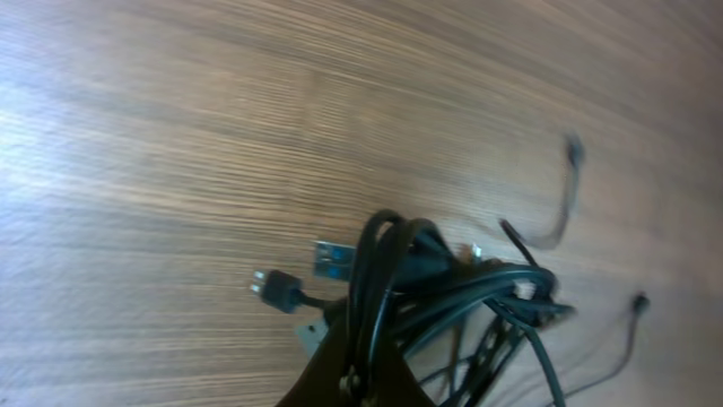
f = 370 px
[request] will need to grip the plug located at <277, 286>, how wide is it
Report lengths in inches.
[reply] ~0.8 inches
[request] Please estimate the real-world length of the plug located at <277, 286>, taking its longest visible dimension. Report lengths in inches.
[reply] ~1.1 inches
